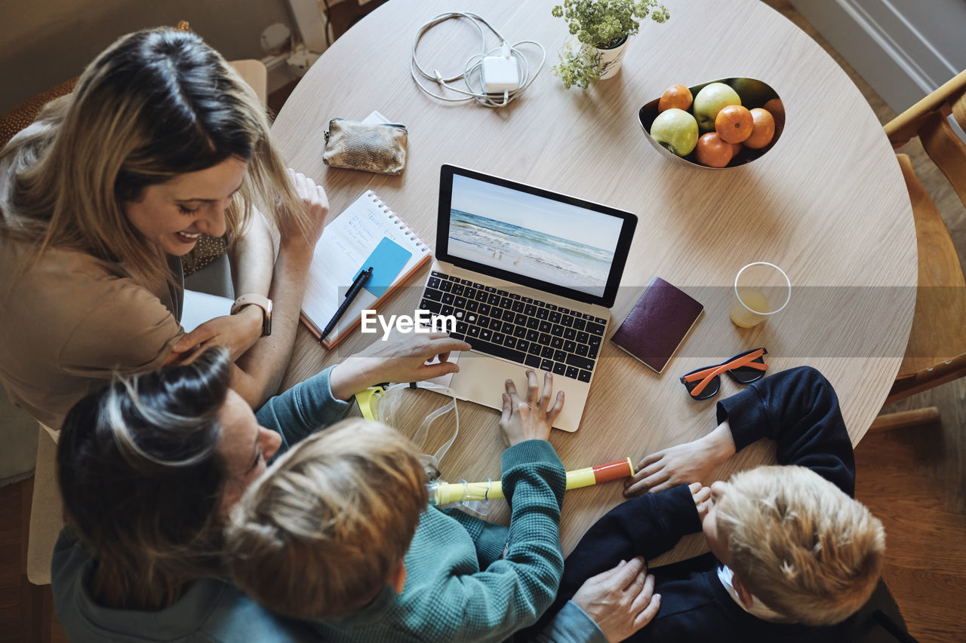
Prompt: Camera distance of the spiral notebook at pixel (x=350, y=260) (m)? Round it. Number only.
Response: 1.3

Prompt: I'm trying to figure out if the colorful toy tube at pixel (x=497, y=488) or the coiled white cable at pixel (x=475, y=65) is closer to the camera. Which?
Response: colorful toy tube

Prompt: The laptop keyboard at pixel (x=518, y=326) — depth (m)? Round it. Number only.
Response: 1.2

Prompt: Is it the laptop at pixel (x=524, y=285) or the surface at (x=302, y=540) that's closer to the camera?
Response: surface at (x=302, y=540)

